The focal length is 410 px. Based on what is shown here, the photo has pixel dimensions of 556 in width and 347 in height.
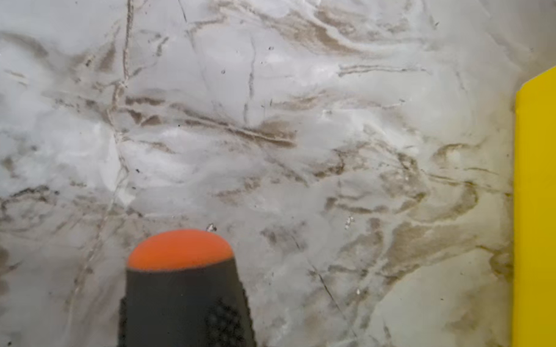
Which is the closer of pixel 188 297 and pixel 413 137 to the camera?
pixel 188 297

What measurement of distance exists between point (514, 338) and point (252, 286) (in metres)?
0.121

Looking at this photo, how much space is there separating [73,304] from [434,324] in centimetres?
15.2

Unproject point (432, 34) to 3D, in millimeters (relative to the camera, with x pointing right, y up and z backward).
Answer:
(83, 74, -248)

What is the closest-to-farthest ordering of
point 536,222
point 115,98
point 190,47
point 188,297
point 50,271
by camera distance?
point 188,297, point 50,271, point 115,98, point 190,47, point 536,222

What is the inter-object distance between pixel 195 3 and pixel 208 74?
3.6 cm

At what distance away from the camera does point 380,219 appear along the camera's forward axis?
7.99 inches

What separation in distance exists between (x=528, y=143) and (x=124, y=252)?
0.673 feet

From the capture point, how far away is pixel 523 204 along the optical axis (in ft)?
0.746

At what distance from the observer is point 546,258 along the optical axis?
206 mm

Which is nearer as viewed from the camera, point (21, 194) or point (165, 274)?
point (165, 274)

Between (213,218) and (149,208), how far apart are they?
27 millimetres

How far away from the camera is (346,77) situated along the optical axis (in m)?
0.217

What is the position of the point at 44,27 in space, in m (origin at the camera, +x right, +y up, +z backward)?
(-0.101, 0.059, -0.158)

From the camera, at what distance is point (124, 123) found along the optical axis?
164mm

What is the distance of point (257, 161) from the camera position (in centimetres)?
18.5

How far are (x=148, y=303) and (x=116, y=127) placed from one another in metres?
0.102

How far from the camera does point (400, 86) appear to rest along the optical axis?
229mm

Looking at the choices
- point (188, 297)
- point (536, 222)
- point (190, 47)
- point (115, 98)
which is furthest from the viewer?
point (536, 222)

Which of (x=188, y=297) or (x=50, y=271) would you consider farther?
(x=50, y=271)

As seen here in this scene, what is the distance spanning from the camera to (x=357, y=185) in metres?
0.203

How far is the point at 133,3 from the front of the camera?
178mm

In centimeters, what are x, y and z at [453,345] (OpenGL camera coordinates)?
(7.2, -6.8, -20.1)
